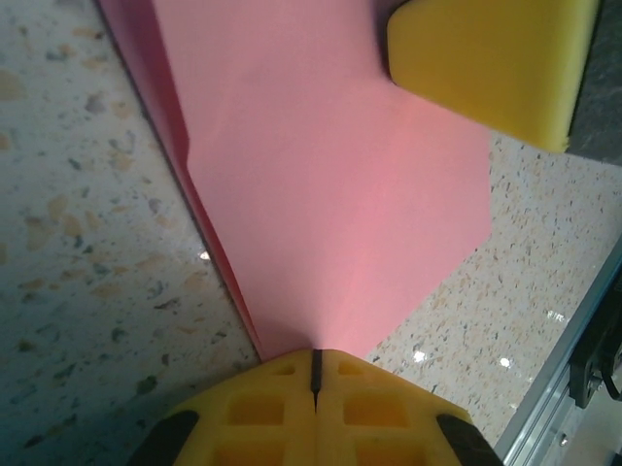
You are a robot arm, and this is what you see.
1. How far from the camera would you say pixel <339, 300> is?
About 9.6 cm.
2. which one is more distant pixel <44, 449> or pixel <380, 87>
Pixel <380, 87>.
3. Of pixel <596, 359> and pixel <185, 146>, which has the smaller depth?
Pixel <185, 146>.
